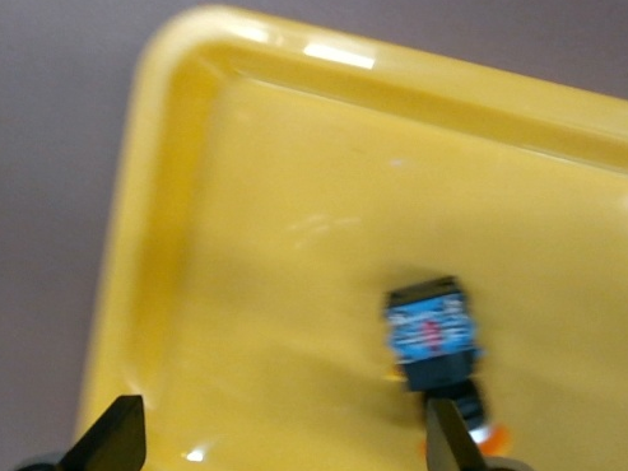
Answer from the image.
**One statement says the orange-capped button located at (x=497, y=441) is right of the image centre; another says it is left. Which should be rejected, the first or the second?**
the second

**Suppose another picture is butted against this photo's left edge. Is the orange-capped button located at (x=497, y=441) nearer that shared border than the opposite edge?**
no

